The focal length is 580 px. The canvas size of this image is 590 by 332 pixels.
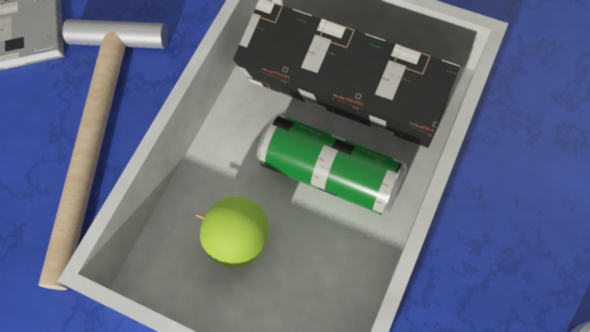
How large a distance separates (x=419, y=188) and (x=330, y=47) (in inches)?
6.32

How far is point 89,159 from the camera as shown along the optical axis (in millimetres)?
576

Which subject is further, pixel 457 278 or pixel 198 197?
pixel 198 197

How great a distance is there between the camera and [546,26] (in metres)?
0.627

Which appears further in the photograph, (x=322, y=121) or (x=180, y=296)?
(x=322, y=121)

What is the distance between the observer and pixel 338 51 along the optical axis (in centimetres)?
53.5

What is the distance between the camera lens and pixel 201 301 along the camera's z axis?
0.534 metres

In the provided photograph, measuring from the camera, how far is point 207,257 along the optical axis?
0.550 meters

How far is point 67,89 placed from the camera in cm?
63.4

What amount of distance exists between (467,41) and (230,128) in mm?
253

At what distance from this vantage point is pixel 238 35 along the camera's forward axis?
60.3cm

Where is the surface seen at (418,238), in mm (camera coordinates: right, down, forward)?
(100, 59, 471)

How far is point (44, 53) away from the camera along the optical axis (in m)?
0.641

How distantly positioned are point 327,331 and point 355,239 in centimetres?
8.8

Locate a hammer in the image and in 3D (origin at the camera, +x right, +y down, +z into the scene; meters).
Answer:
(91, 128), at (-0.205, -0.038, 0.586)

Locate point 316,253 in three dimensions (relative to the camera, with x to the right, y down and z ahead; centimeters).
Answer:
(2.0, 8.2, 54.5)

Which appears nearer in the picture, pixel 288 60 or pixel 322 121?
pixel 288 60

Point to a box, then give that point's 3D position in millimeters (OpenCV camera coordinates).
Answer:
(346,72), at (47, -86, 531)

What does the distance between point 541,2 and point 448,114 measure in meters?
0.179

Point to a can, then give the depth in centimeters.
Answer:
(331, 164), 52.3 centimeters
